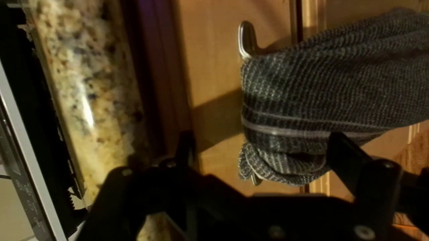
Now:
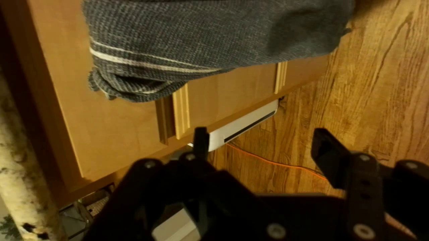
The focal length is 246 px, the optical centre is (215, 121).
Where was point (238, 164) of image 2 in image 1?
hidden
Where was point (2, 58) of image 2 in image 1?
[154, 148]
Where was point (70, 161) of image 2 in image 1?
out of view
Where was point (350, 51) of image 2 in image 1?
out of view
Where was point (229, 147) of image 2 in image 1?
hidden
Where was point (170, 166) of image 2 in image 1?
on the gripper
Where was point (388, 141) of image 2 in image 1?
out of view
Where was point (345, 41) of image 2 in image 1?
out of view
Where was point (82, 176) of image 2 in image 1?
out of view
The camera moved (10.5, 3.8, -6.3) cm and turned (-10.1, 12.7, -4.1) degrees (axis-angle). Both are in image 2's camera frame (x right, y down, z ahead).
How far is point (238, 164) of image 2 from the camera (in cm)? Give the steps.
In image 1: hidden, so can't triangulate
Depth ≈ 140.9 cm
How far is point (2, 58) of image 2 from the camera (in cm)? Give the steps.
In image 1: (154, 148)
Lens distortion: small
Without the rotation = (154, 148) rotated by (10.1, -12.7, 4.1) degrees = (91, 98)
Parallax in x = 91 − 2 = 89 px
Pixels from centre = 91 − 215 = -124 px
Depth = (focal length × move right − pixels from centre × move ahead) ÷ parallax = (246 × 10.5 − (-124) × (-6.3)) ÷ 89 = (2583 − 781.2) ÷ 89 = 1801.8 ÷ 89 = 20.2 cm
